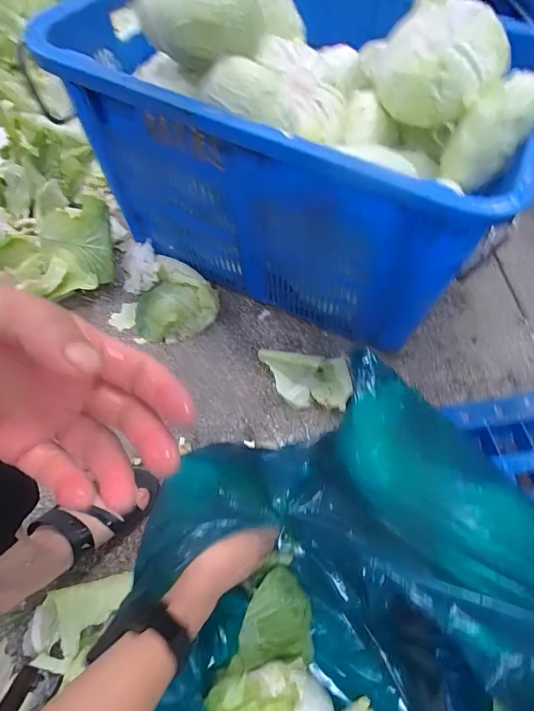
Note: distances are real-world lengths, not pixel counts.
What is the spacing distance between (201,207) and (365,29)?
545 millimetres

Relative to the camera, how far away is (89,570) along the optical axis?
1.780 ft

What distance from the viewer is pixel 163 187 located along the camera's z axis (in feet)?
2.142

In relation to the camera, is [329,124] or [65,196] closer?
[329,124]

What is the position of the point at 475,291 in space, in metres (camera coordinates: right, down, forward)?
(0.460, -0.135, 0.834)

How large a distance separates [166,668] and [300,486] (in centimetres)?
21.2

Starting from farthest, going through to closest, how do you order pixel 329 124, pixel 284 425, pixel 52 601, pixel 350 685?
pixel 284 425
pixel 329 124
pixel 52 601
pixel 350 685

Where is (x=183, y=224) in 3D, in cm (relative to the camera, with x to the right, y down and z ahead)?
(-13.6, -21.4, 69.7)

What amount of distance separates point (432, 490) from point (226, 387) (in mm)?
414

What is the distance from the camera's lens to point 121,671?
0.283 meters

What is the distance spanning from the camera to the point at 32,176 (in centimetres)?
87.7

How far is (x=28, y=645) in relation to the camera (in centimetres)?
49.1

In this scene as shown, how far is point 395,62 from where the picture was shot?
2.063ft

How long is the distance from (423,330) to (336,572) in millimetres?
497

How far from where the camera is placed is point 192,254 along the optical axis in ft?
2.473

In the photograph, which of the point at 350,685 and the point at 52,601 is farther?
the point at 52,601

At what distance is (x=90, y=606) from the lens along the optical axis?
49.6cm

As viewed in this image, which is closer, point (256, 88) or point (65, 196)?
point (256, 88)

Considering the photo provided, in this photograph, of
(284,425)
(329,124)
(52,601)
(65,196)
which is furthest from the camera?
(65,196)

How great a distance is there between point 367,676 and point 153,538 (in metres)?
0.321

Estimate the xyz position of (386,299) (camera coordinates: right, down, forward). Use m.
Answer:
(0.195, -0.086, 0.625)

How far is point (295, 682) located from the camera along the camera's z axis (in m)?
0.412

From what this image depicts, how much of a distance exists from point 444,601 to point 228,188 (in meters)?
0.574
